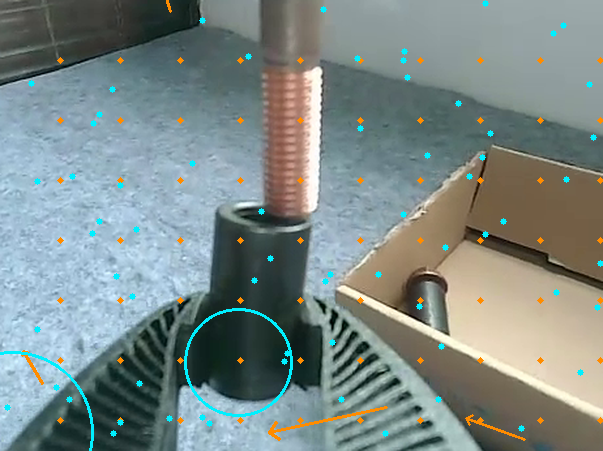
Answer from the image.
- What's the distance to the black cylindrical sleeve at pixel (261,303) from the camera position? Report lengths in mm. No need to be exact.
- Around 102 millimeters.
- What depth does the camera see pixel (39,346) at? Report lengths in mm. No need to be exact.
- Approximately 298 millimeters.
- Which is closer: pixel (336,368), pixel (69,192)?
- Pixel (336,368) is the nearer one.
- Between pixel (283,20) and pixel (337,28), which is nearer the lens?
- Pixel (283,20), by the look of it.
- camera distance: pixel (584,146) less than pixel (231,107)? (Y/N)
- Y.
